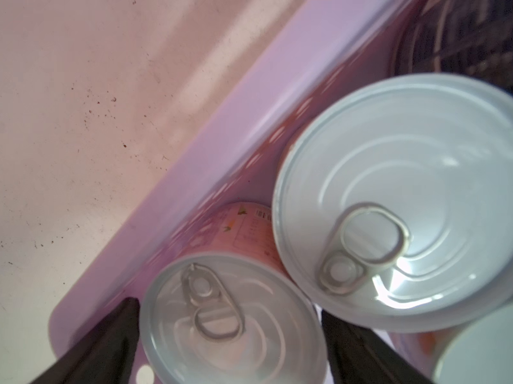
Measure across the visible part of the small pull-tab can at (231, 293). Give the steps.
True span ≈ 6.1 cm
Edge pixels: (144, 293), (302, 293)
Apparent span = 302 - 144 = 158 px
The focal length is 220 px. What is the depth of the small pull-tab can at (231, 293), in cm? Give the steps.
Distance from the camera = focal length × true span / apparent span = 220 × 6.1 / 158 = 8.5 cm
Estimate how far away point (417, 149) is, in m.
0.062
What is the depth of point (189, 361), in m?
0.092
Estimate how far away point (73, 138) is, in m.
0.160
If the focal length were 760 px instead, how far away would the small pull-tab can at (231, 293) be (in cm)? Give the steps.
Distance from the camera = focal length × true span / apparent span = 760 × 6.1 / 158 = 29.3 cm
